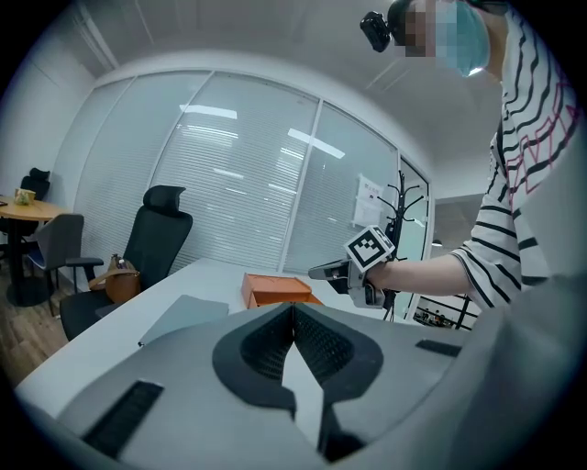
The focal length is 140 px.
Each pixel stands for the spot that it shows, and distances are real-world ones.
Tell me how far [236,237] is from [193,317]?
2.249ft

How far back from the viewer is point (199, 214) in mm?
837

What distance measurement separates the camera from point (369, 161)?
47.58 inches

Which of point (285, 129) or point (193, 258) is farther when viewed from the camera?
point (285, 129)

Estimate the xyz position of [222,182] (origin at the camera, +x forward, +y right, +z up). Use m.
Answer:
(0.868, -0.491, 0.368)

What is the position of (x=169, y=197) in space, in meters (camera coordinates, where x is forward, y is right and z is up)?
(0.601, -0.684, 0.207)

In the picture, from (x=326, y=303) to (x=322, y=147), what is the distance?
46.25 inches

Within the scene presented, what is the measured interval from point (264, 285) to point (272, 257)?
20.06 inches

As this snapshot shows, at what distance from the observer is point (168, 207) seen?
1.978 feet

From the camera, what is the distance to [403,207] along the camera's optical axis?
3.150ft

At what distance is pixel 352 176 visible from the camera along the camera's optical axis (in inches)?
45.35

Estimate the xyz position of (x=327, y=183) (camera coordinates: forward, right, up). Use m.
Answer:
(1.084, 0.286, 0.430)

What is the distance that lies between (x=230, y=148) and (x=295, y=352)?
1.19 meters

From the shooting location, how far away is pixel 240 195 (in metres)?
0.91

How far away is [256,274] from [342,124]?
1.53 meters

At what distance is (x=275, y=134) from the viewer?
37.31 inches

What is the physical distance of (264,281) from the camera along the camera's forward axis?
1.725 feet

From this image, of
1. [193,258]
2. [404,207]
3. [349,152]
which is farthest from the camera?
[349,152]

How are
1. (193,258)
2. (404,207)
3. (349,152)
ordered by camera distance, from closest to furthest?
(193,258) → (404,207) → (349,152)

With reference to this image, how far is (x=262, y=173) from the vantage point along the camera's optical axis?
0.94 meters

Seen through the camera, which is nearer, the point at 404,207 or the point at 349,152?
the point at 404,207

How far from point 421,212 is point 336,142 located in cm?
165.2

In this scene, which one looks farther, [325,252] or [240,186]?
[325,252]
